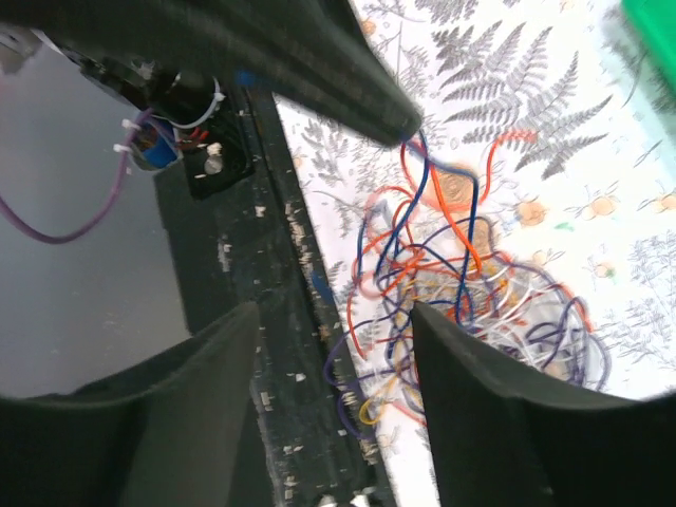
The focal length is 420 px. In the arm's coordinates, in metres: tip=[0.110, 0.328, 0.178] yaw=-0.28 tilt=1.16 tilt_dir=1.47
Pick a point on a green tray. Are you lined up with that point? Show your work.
Green tray: at (660, 42)
Spot straight below the gripper: (423, 339)
Gap right in the image ≈ 0.157 m
Gap up in the image ≈ 0.169 m
Image right, in the arm's axes = (cos(yaw), sin(yaw)) = (cos(-0.28), sin(-0.28)) = (0.961, -0.276)
Image up, in the arm's axes = (-sin(yaw), cos(yaw)) = (0.276, 0.961)
Move = gap right × image right + gap up × image up = 0.157 × (0.961, -0.276) + 0.169 × (0.276, 0.961) = (0.198, 0.119) m
New position = tip + move = (0.110, 0.328) + (0.198, 0.119) = (0.308, 0.447) m
Length of the move = √(0.198² + 0.119²) = 0.231 m
Lined up (within 0.02 m)? 0.231 ≥ 0.02, so no
